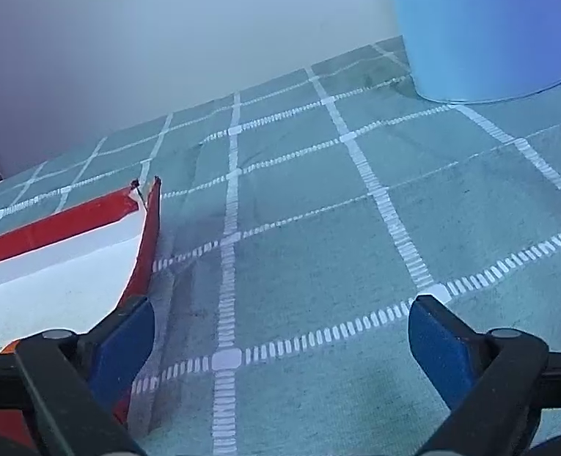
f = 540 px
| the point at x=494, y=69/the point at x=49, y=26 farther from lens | point at x=49, y=26 |
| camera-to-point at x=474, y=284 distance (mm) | 219 |
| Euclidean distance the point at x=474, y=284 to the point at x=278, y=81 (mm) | 468 |
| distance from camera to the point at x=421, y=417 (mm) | 170 |
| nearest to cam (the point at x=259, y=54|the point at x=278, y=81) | point at x=278, y=81 |
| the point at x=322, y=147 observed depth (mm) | 406 |
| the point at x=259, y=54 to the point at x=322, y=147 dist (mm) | 760 |
